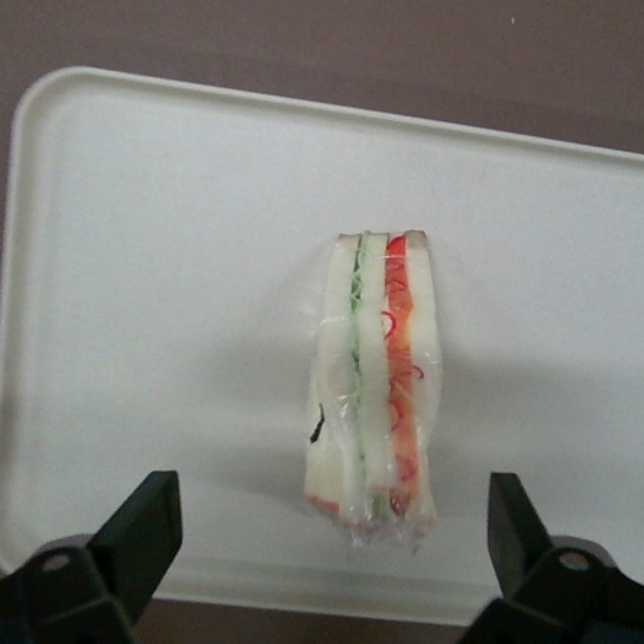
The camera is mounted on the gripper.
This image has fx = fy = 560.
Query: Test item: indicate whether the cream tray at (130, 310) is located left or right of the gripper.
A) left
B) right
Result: A)
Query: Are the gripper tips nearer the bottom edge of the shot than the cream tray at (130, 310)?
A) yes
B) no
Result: A)
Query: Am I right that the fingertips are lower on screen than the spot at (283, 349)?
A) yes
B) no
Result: A)
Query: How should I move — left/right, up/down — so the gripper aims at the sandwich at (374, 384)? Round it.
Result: 1 centimetre to the right; 1 centimetre up.
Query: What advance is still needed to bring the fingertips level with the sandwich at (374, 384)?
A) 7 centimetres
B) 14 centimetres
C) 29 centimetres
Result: A)
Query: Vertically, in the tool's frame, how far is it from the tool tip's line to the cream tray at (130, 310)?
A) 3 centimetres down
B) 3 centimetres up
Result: B)
